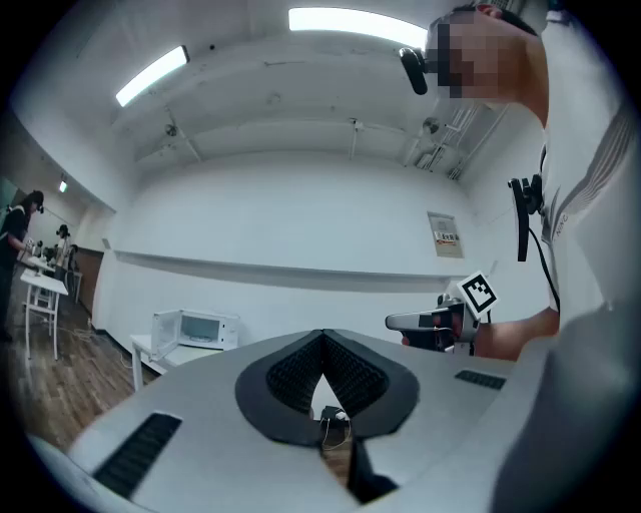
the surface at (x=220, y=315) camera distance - 1.0 meters.
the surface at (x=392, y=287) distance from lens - 1.4 meters.
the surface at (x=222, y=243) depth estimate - 1.3 meters.
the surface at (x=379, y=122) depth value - 1.3 meters.
